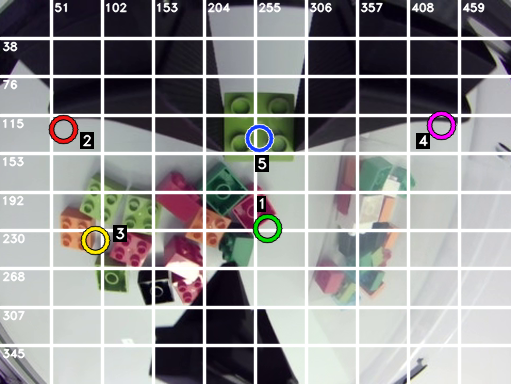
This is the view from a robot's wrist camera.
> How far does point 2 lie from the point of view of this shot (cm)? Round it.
15
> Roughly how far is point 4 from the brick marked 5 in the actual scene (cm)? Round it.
39
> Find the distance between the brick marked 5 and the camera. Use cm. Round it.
10
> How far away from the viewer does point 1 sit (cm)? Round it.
25
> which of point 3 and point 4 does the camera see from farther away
point 4
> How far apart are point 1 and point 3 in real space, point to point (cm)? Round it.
18
